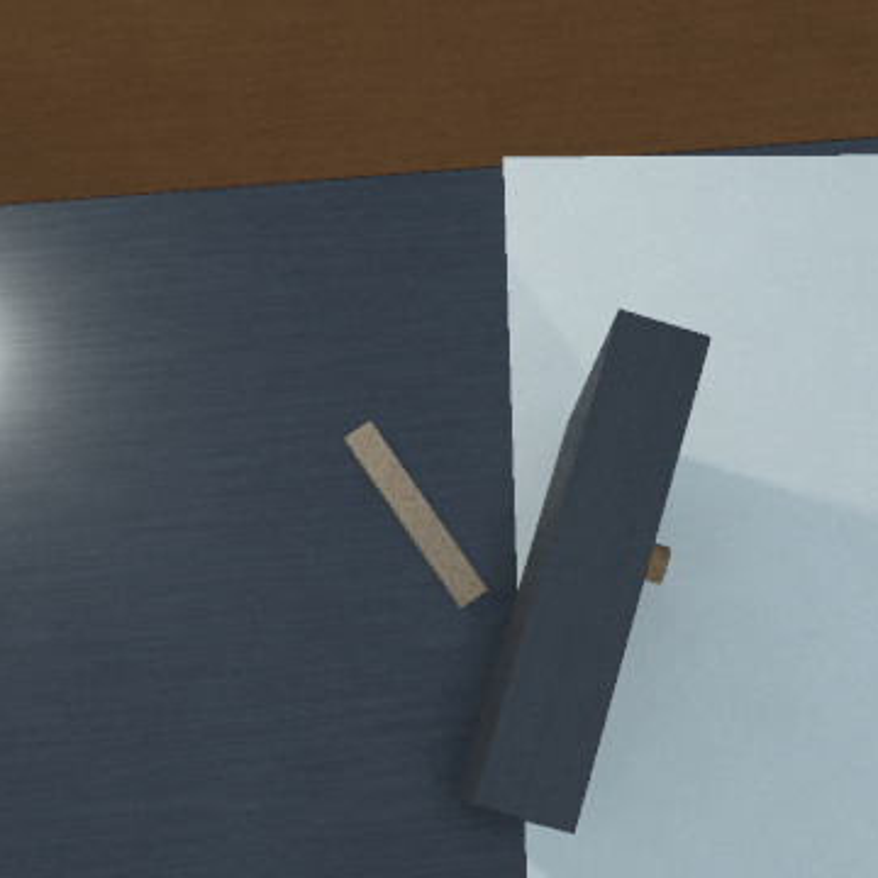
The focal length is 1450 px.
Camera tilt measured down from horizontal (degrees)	76
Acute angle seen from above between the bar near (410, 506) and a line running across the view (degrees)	56
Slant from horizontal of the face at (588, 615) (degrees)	0
